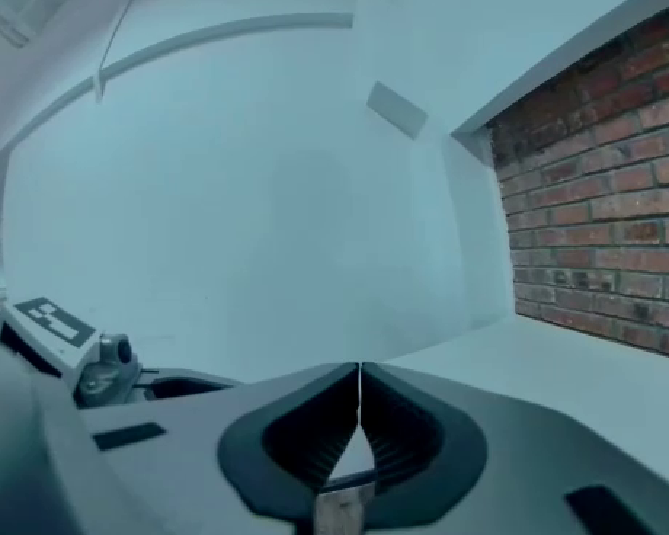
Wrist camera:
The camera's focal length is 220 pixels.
Distance from camera to the spot at 463,263: does it exceed 94 centimetres? Answer yes or no. Answer: no
depth from camera for the spot at 339,208 Answer: around 70.9 centimetres
From where this photo was taken, how far away is the spot at 281,278? Answer: around 70.4 centimetres
At what distance from the camera does the spot at 281,77 appear? Answer: around 67.3 centimetres
Could you tell me how far apart the spot at 391,313 and the spot at 339,208 really are? Answer: around 40.0 centimetres
How far is the spot at 295,354 from me, looking through this camera? Answer: around 71.6 centimetres
